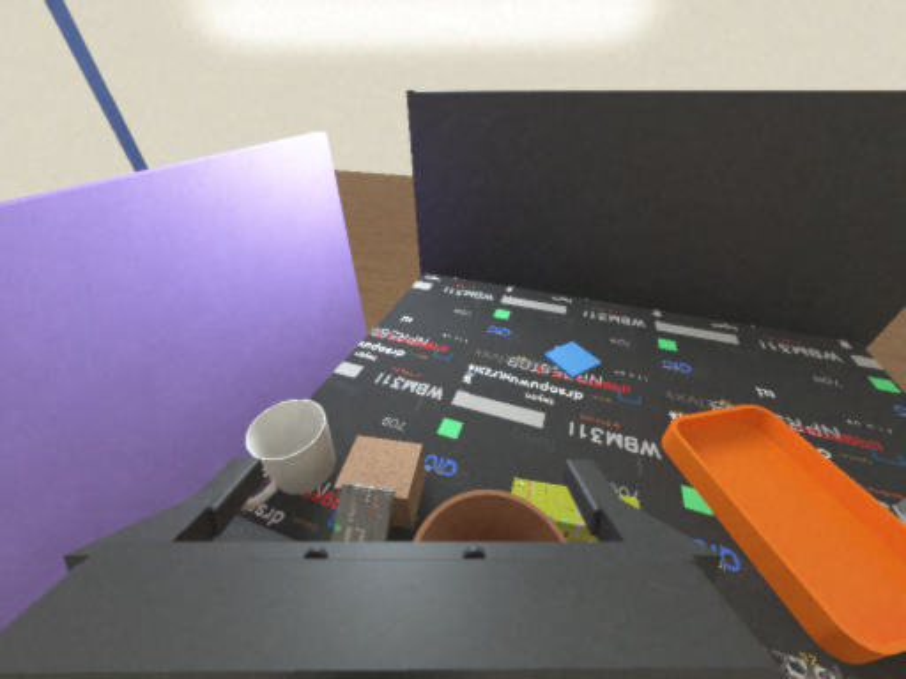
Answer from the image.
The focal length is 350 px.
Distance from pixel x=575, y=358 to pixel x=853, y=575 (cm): 33.7
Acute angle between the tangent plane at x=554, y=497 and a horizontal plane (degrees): 0
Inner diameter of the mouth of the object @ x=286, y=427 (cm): 7.5
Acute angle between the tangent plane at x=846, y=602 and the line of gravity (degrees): 90
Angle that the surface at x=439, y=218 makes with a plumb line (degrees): 0
